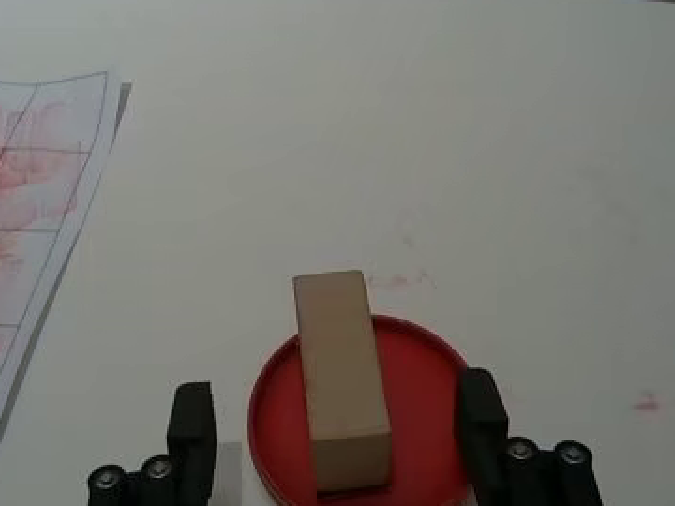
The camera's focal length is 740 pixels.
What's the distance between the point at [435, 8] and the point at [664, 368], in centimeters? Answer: 18.8 centimeters.
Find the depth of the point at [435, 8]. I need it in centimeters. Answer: 33.4 centimeters.
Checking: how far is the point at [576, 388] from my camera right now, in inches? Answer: 9.0 inches.
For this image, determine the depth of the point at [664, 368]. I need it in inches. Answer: 9.2 inches.
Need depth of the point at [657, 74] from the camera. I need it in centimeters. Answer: 31.0 centimeters.
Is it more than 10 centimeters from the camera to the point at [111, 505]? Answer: Yes.
